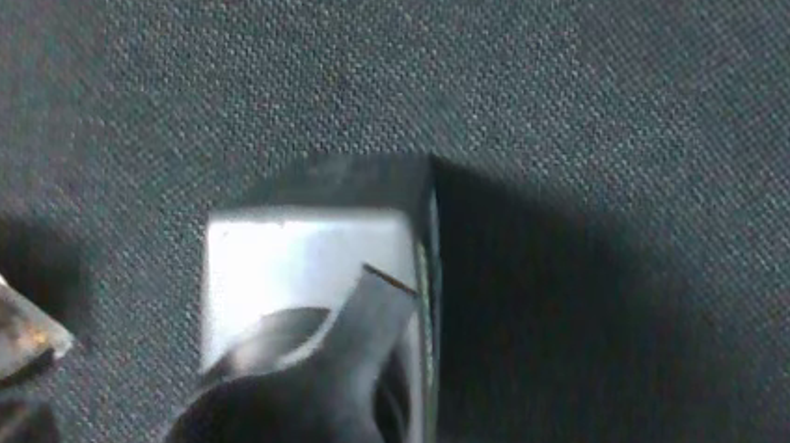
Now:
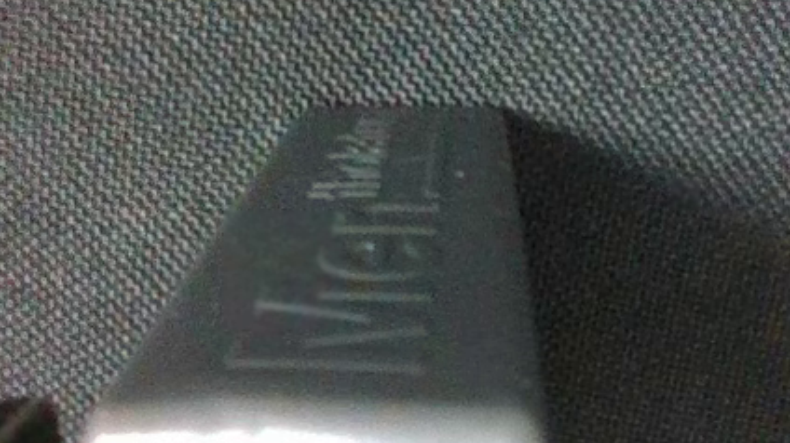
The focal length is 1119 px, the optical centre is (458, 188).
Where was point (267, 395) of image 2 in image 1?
[284, 208]
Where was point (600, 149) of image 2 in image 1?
[494, 181]
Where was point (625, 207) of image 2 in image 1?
[511, 218]
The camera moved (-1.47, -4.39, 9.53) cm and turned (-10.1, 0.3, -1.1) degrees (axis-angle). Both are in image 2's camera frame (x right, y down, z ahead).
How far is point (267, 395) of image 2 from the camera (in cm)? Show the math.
In image 1: (284, 208)
Lens distortion: small
Without the rotation = (284, 208) rotated by (10.1, -0.3, 1.1) degrees = (277, 6)
Disparity in y = 6 - 395 = -389 px
Pixels from centre = 6 - 188 = -182 px
Depth = (focal length × move down - pixels from centre × move ahead) / disparity = (1119 × (-4.39) - (-182) × 9.53) / (-389) = (-4912.41 - (-1734.46)) / (-389) = -3177.95 / (-389) = 8.2 cm
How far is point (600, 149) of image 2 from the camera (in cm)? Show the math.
In image 1: (494, 181)
Lens distortion: small
Without the rotation = (494, 181) rotated by (10.1, -0.3, 1.1) degrees = (491, -18)
Disparity in y = -18 - 149 = -167 px
Pixels from centre = -18 - 188 = -206 px
Depth = (focal length × move down - pixels from centre × move ahead) / disparity = (1119 × (-4.39) - (-206) × 9.53) / (-167) = (-4912.41 - (-1963.18)) / (-167) = -2949.23 / (-167) = 17.7 cm
